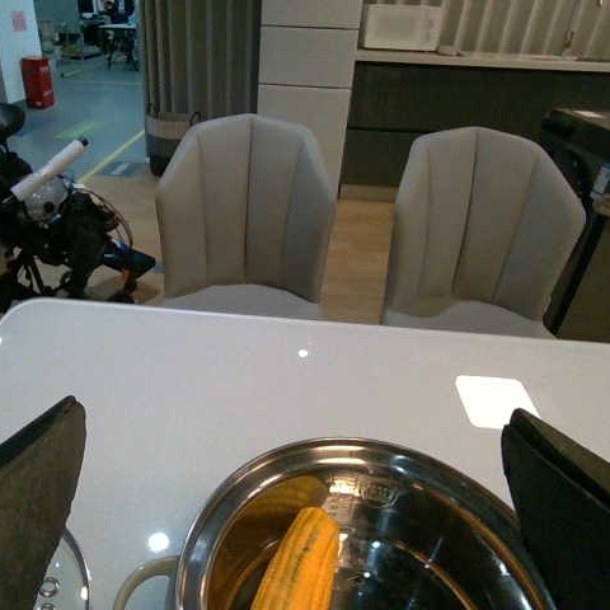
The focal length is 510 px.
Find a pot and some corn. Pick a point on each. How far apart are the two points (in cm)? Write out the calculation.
Pot: at (223, 510), depth ≈ 34.0 cm
Corn: at (300, 576), depth ≈ 33.3 cm
Gap in the image plane ≈ 6.6 cm
Depth gap = 34.0 − 33.3 = 0.7 cm
Total distance = √(gap in the image plane² + depth gap²) = √(6.6² + 0.7²) = 6.6 cm
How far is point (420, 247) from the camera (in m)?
1.317
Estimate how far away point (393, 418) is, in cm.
61.8
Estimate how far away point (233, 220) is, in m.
1.406
